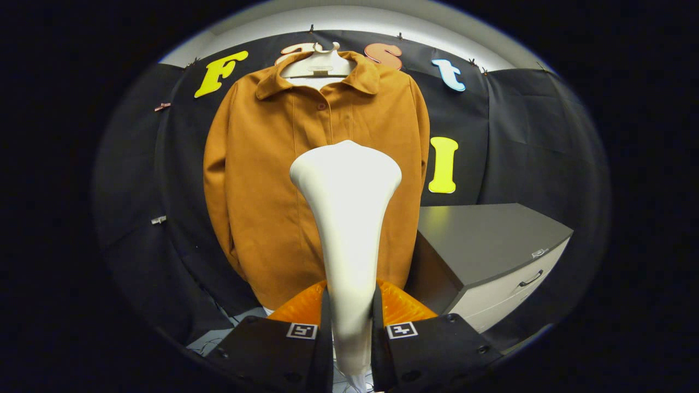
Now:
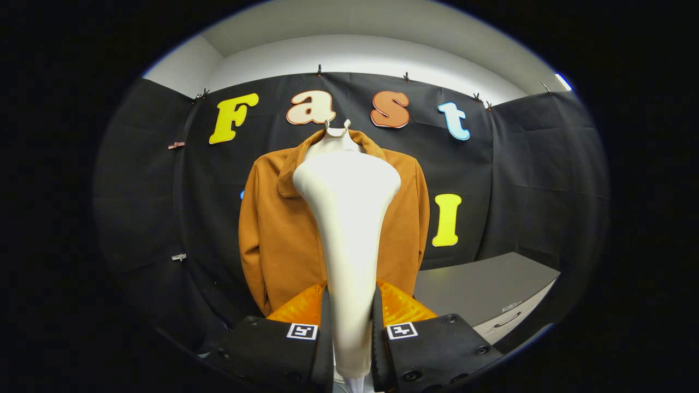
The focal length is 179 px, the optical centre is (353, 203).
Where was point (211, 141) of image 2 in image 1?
[196, 95]
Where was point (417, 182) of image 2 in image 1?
[412, 92]
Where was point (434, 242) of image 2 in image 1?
[431, 187]
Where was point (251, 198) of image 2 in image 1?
[226, 111]
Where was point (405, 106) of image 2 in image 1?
[398, 55]
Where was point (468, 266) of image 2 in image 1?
[470, 209]
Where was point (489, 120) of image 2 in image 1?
[484, 82]
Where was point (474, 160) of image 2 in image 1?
[470, 111]
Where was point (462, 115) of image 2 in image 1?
[457, 71]
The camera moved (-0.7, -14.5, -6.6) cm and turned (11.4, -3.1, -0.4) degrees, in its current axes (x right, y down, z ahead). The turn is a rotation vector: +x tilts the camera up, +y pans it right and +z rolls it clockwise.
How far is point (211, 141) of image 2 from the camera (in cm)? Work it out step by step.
Same point in image 1: (196, 95)
Lens distortion: too large to triangulate
Depth ≈ 66.3 cm
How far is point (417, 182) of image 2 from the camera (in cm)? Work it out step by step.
Same point in image 1: (412, 92)
Lens distortion: too large to triangulate
Depth ≈ 39.0 cm
